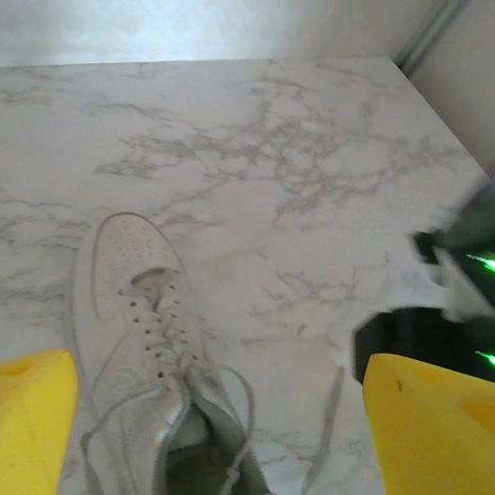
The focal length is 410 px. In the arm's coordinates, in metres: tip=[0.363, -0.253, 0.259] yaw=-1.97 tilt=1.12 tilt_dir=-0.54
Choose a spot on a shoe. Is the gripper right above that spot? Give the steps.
Shoe: at (173, 433)
Where the gripper would land: (144, 451)
Gap right in the picture ≈ 0.014 m
Gap up in the picture ≈ 0.009 m
Picture right, in the arm's axes = (cos(yaw), sin(yaw)) = (cos(-1.97), sin(-1.97)) = (-0.389, -0.921)
Picture up, in the arm's axes = (-sin(yaw), cos(yaw)) = (0.921, -0.389)
Move = gap right × picture right + gap up × picture up = 0.014 × (-0.389, -0.921) + 0.009 × (0.921, -0.389) = (0.003, -0.016) m
Target = tip + move = (0.363, -0.253) + (0.003, -0.016) = (0.366, -0.269) m
Length of the move = √(0.003² + (-0.016)²) = 0.016 m
Lined up (within 0.02 m)? 0.016 < 0.02, so yes
